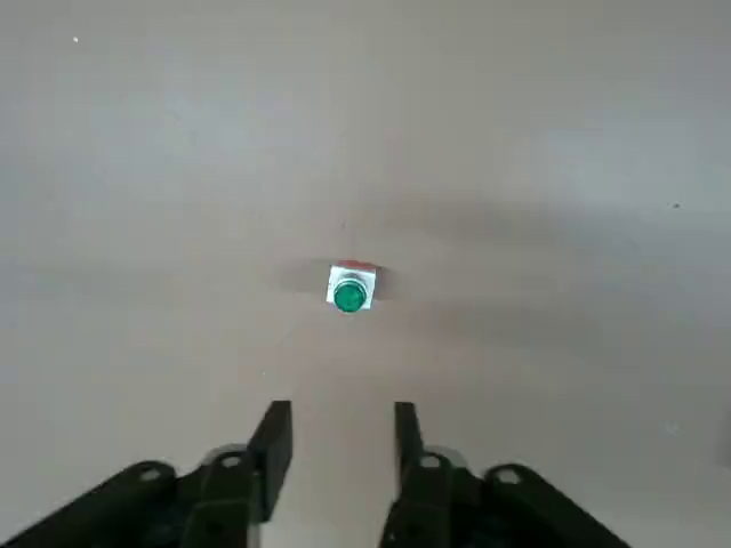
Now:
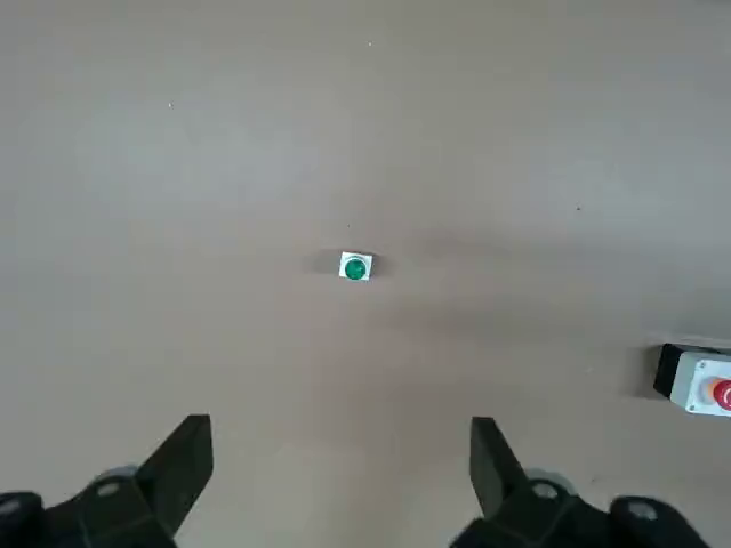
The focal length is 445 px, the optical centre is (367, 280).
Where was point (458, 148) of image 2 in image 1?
[507, 113]
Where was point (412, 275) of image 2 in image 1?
[433, 297]
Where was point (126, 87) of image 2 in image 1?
out of view
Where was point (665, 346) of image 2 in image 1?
out of view
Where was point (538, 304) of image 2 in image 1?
[609, 339]
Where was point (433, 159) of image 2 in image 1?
[469, 128]
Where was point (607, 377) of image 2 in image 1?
[697, 439]
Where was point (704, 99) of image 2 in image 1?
out of view
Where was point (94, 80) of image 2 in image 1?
out of view
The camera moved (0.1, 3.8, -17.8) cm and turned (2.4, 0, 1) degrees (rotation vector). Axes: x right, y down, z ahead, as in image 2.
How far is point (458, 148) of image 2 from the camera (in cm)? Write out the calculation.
Same point in image 1: (507, 113)
Lens distortion: small
With the camera's turn undone = (507, 113) rotated by (-2.4, 0, -1) degrees = (502, 132)
Disparity in x = 502 − 458 = 44 px
Pixels from centre = 502 − 367 = 135 px
Depth = (focal length × move right − pixels from centre × move ahead) ÷ disparity = (445 × 0.1 − 135 × (-17.8)) ÷ 44 = (44.5 − (-2403)) ÷ 44 = 2447.5 ÷ 44 = 55.6 cm
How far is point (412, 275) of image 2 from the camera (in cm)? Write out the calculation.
Same point in image 1: (433, 297)
Lens distortion: small
With the camera's turn undone = (433, 297) rotated by (-2.4, 0, -1) degrees = (434, 315)
Disparity in y = 315 − 275 = 40 px
Pixels from centre = 315 − 280 = 35 px
Depth = (focal length × move down − pixels from centre × move ahead) ÷ disparity = (445 × 3.8 − 35 × (-17.8)) ÷ 40 = (1691 − (-623)) ÷ 40 = 2314 ÷ 40 = 57.9 cm
